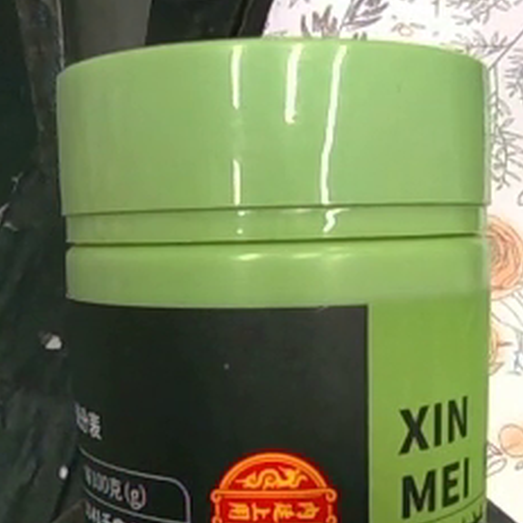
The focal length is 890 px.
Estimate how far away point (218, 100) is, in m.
0.08
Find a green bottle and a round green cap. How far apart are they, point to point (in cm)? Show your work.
Green bottle: pixel (279, 198), depth ≈ 8.2 cm
Round green cap: pixel (268, 121), depth ≈ 8.0 cm
Difference across the image ≈ 0.7 cm
Depth difference = 8.2 − 8.0 = 0.2 cm
Straight-line distance = √(difference across the image² + depth difference²) = √(0.7² + 0.2²) = 0.7 cm
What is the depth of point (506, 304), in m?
0.35
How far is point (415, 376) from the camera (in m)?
0.09
